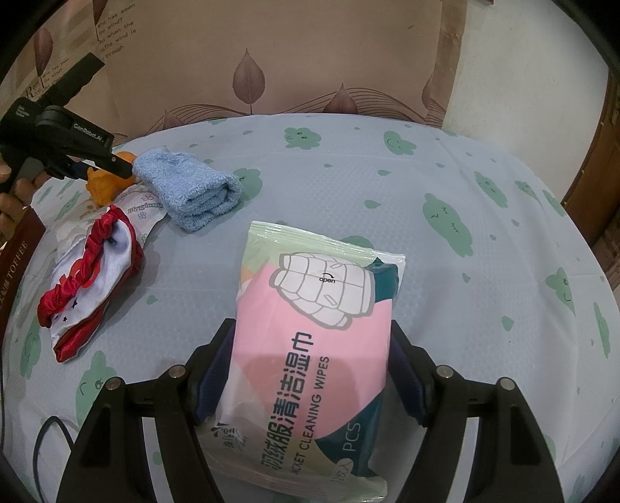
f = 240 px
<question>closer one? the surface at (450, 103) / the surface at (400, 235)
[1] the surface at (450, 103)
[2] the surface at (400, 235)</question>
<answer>[2]</answer>
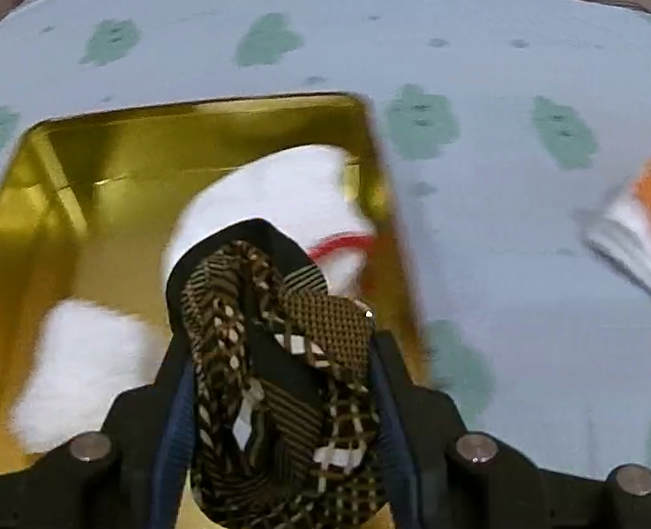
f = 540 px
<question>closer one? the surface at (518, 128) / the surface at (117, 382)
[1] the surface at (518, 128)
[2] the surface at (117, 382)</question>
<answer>[2]</answer>
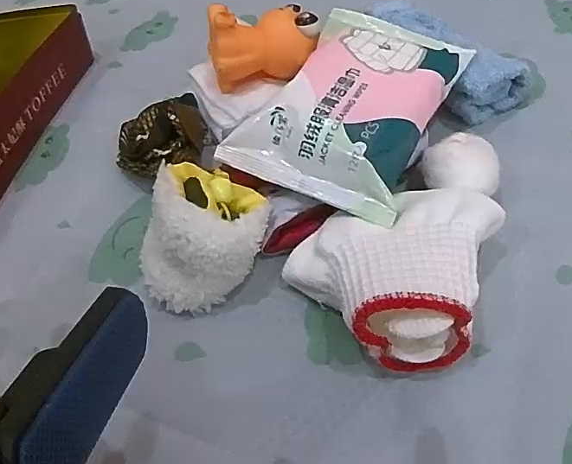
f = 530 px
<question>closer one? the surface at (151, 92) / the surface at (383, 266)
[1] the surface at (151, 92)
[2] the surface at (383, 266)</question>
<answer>[2]</answer>
